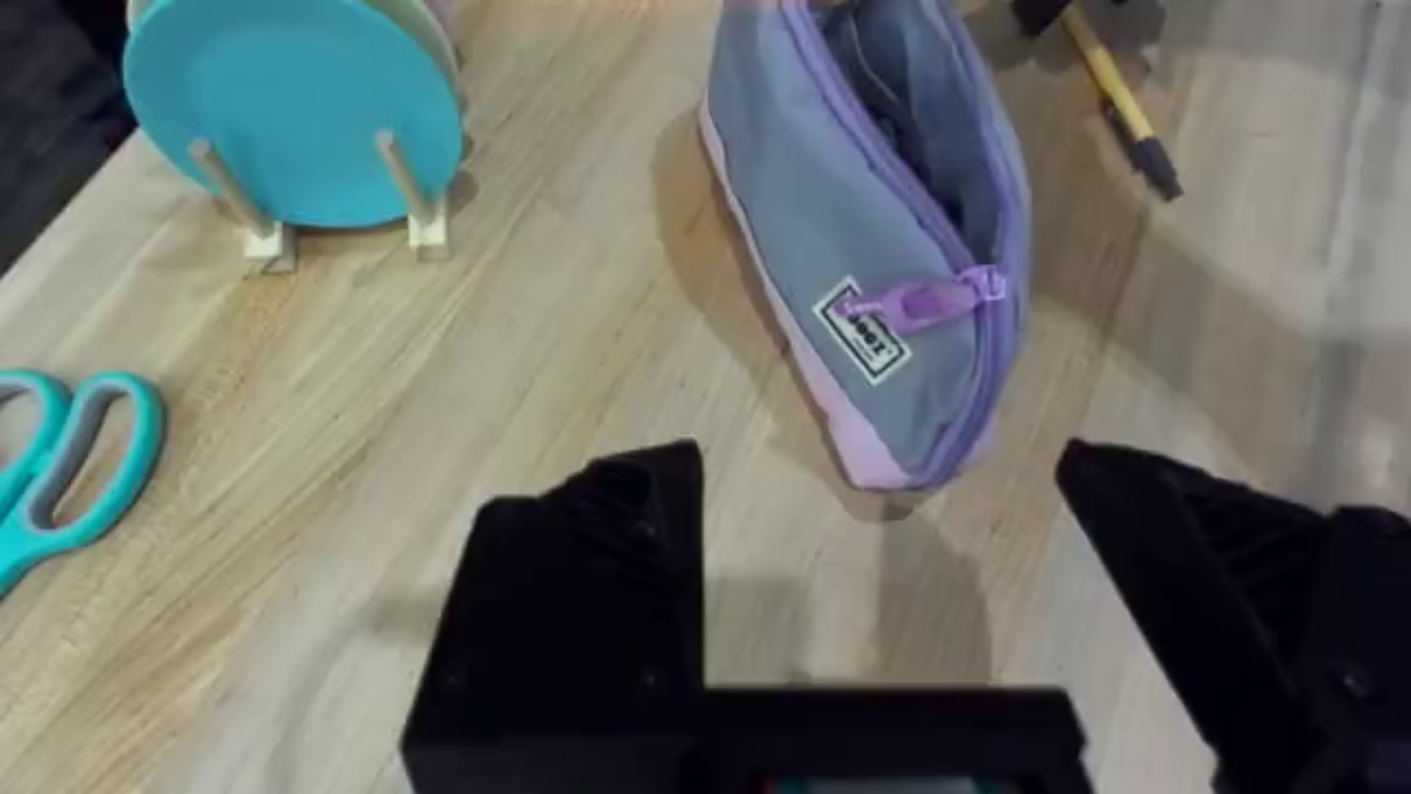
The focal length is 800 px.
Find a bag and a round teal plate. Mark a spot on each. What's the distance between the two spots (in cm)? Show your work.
Bag: at (854, 124), depth ~ 28.0 cm
Round teal plate: at (281, 78), depth ~ 29.0 cm
Gap in the image plane ~ 20.6 cm
Depth gap = 29.0 - 28.0 = 1.0 cm
Distance = sqrt(gap in the image plane**2 + depth gap**2) = sqrt(20.6**2 + 1.0**2) = 20.6 cm
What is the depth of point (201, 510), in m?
0.319
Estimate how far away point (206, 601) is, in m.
0.308
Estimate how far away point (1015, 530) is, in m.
0.344
